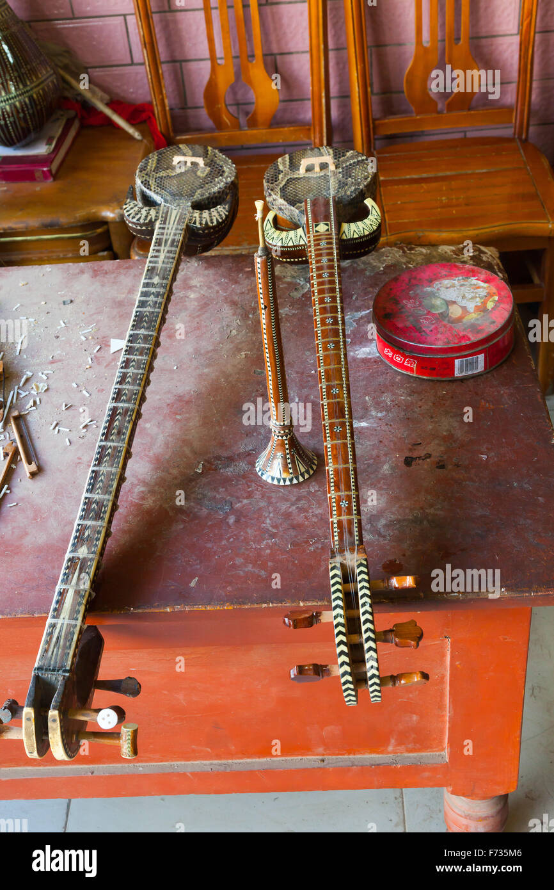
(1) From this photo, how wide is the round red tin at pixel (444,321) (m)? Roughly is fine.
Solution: 0.2
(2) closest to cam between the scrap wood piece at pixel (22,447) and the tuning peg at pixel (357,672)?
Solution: tuning peg
